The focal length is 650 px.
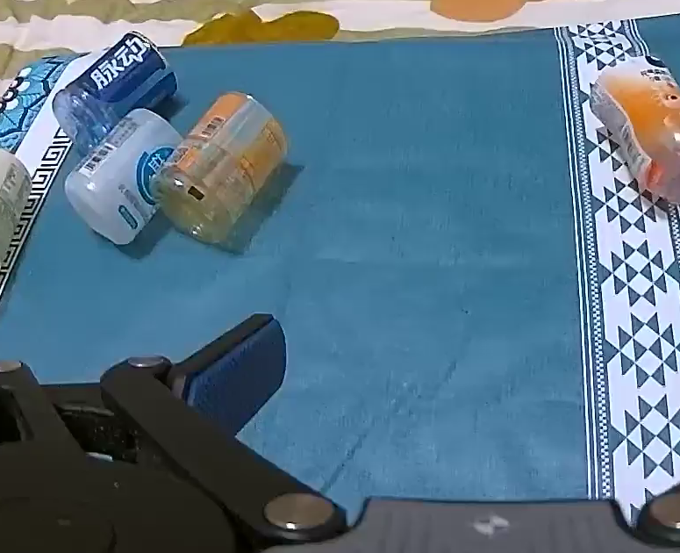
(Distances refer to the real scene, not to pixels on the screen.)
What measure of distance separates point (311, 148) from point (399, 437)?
21.9 cm

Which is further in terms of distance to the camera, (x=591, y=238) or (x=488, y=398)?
(x=591, y=238)

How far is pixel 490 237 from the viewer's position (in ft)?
1.264

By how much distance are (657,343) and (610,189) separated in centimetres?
11.2

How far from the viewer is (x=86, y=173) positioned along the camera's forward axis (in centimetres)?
40.0

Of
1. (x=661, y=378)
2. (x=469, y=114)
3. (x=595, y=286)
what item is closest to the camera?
(x=661, y=378)

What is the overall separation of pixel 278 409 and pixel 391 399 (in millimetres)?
62

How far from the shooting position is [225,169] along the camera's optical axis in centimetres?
39.1

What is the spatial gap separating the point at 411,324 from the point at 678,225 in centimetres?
17.2

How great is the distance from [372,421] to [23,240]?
1.005ft

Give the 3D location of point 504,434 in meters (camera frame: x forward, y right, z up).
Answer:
(0.318, 0.080, -0.081)

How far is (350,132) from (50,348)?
26.0 centimetres

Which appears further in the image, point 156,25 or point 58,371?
point 156,25

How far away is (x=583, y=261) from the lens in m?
0.361

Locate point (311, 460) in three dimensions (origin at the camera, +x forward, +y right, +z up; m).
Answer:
(0.333, -0.018, -0.096)

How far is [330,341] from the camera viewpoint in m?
0.370

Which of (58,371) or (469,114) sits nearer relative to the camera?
(58,371)

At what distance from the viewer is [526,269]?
0.368 meters

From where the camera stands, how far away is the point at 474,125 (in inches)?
17.22

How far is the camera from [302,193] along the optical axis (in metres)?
0.434

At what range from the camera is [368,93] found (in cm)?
47.7

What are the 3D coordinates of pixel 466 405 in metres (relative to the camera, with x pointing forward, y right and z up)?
(0.332, 0.063, -0.068)

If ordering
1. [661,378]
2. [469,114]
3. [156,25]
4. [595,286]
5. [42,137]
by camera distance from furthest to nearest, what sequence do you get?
[156,25], [42,137], [469,114], [595,286], [661,378]
